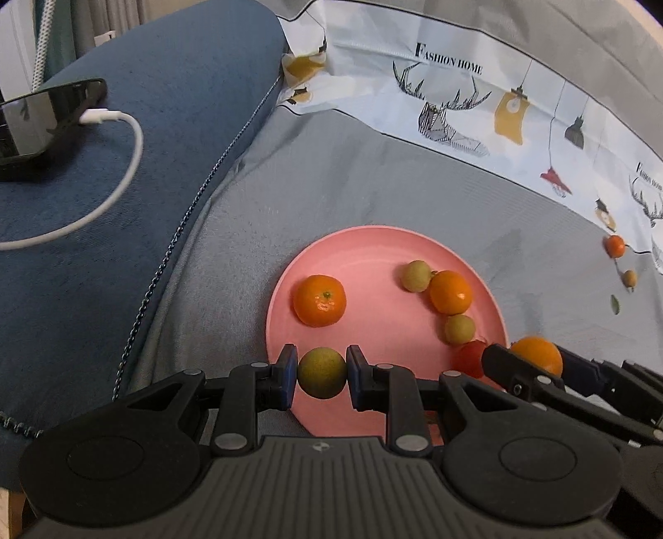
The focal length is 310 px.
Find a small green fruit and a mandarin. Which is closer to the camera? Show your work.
Small green fruit: pixel (321, 372), depth ≈ 12.1 cm
Mandarin: pixel (319, 301), depth ≈ 22.1 cm
Comparison: 12.1 < 22.1
Closer to the camera: small green fruit
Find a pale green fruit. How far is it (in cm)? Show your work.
Position in the image: (416, 275)
Opposite edges: (416, 260), (416, 293)
Span in pixels = 293 − 260 = 33 px
Real span ≈ 2.9 cm
Depth = focal length × real span ÷ span in pixels = 310 × 2.9 ÷ 33 = 27.2 cm
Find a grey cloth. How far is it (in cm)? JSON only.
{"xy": [332, 173], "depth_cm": 33.0}
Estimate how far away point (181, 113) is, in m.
0.196
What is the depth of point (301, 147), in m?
0.338
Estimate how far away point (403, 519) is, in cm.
3.9
